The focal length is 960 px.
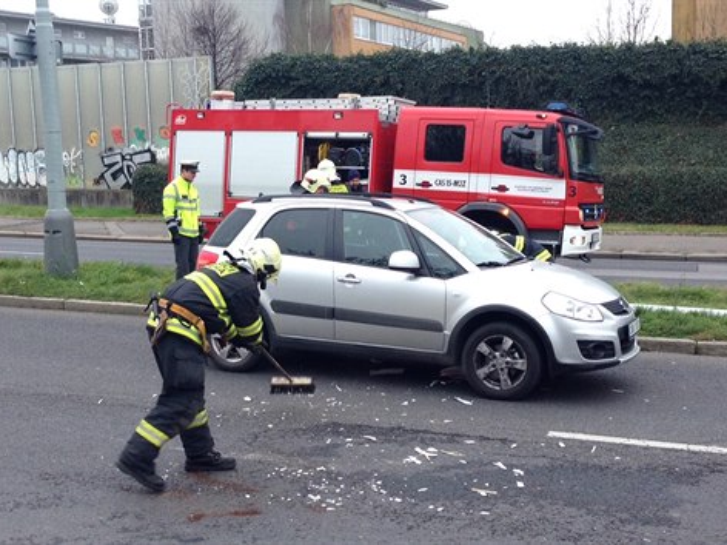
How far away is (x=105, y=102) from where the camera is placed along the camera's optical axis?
112ft

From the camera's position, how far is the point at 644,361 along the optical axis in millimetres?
9160

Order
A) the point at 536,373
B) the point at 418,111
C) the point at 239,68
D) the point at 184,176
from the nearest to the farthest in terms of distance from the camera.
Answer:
1. the point at 536,373
2. the point at 184,176
3. the point at 418,111
4. the point at 239,68

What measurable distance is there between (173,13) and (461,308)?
4888 cm

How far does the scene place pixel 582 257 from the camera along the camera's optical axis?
50.1 feet

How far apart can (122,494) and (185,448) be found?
1.69 ft

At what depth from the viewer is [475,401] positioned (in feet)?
25.1

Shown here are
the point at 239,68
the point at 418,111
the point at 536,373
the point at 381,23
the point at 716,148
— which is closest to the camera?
the point at 536,373

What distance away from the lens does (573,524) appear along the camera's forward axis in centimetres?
515

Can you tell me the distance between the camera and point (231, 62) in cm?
4112

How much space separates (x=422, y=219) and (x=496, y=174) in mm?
5994

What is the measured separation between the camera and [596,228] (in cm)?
1490

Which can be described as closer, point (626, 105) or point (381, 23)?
point (626, 105)

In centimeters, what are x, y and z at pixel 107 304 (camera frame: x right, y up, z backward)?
(-318, -39, -1180)

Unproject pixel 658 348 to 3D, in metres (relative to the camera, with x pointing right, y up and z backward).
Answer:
(2.90, -0.75, -9.58)

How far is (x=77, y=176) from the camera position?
34364mm

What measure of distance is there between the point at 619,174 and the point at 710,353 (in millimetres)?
15572

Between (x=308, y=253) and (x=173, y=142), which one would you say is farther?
(x=173, y=142)

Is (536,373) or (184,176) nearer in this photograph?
(536,373)

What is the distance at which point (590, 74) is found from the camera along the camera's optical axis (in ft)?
89.4

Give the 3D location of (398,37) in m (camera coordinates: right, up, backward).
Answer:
(2.21, 15.03, -61.70)

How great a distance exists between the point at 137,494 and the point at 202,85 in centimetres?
2831

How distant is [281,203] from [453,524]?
431cm
